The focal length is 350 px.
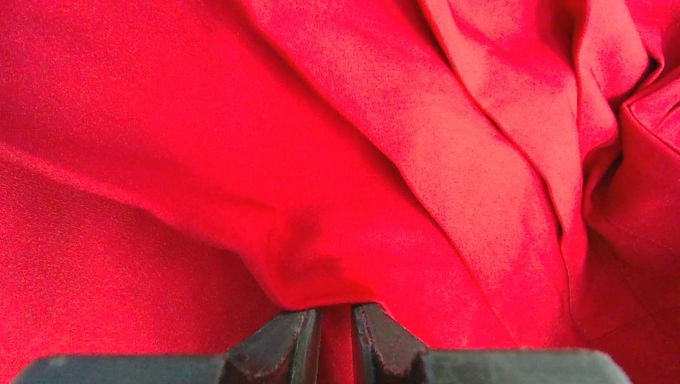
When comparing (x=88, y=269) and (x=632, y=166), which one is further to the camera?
(x=632, y=166)

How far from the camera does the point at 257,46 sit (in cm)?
11.3

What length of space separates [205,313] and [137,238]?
0.04 m

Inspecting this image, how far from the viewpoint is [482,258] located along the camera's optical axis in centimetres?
15.3

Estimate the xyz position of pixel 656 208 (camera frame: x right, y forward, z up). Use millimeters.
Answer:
(147, 160, -8)

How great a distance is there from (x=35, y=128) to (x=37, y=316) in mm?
61

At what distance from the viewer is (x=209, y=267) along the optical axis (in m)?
0.12

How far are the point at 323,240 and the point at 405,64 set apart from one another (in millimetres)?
70

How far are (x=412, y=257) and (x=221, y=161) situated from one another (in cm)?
8.1

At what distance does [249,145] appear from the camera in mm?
122

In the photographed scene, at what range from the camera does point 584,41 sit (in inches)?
5.79

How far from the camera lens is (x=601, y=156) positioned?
17.1 cm

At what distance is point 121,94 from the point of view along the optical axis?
10.6cm

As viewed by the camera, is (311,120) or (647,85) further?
(647,85)

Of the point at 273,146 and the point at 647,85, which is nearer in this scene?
the point at 273,146

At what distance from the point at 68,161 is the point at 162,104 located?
1.31 inches

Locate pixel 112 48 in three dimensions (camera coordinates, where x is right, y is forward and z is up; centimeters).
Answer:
(-6.8, 10.2, 4.3)

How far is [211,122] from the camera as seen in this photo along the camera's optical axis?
0.12 metres

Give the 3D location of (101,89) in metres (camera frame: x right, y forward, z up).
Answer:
(-0.072, 0.104, 0.031)

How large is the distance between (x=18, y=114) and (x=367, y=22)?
0.363 ft

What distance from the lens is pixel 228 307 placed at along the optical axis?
12.8 cm
